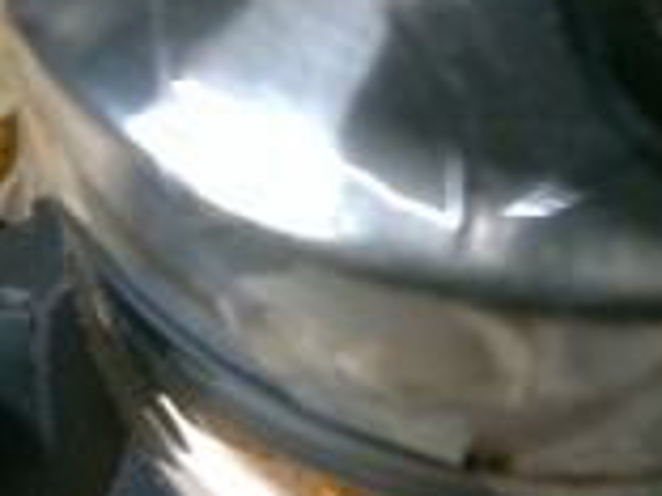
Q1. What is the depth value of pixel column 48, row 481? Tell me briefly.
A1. Roughly 76 mm.

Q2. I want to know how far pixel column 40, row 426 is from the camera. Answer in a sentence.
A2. I'd say 75 mm.

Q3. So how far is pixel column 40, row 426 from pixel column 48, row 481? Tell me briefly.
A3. Roughly 5 mm in a straight line.

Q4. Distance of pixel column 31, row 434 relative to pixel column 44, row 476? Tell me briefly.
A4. Best guess: 4 mm.

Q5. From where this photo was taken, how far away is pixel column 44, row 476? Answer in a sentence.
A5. The camera is 76 mm from pixel column 44, row 476.

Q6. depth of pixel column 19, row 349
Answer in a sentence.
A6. I'd say 73 mm.

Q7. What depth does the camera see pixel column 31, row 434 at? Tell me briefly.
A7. Roughly 75 mm from the viewpoint.

